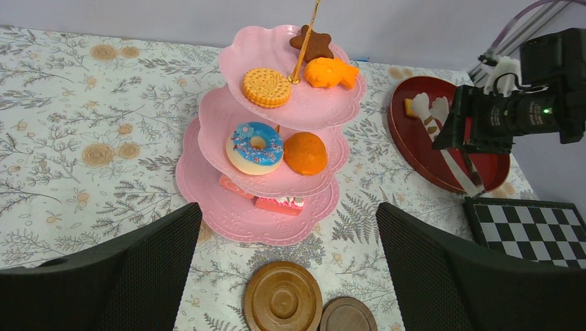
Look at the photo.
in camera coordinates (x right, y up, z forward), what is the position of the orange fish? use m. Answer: [0.040, 0.103, 0.315]
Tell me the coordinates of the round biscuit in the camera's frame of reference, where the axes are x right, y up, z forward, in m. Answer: [-0.026, 0.078, 0.285]
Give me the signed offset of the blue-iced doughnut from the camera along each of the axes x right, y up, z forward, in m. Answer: [-0.047, 0.026, 0.358]
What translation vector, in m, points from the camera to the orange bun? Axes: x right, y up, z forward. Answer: [0.014, 0.020, 0.375]
